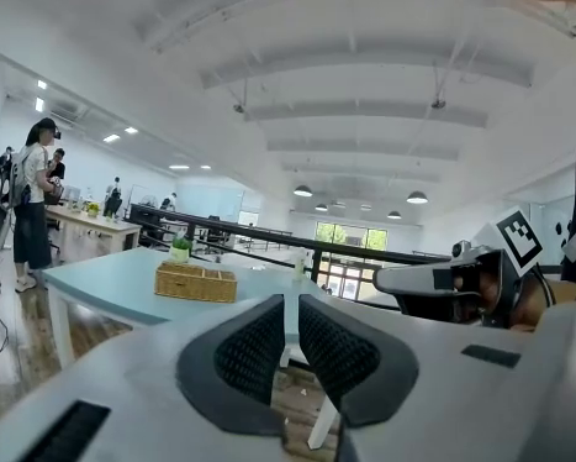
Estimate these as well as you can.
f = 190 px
Q: what's the real distance the box seen at (195, 284) to the spot at (173, 315)
A: 0.15 meters
Q: Are the camera and the spot at (299, 134) more than 3.3 meters apart?
A: yep
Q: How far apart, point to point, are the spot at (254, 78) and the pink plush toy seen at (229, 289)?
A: not found
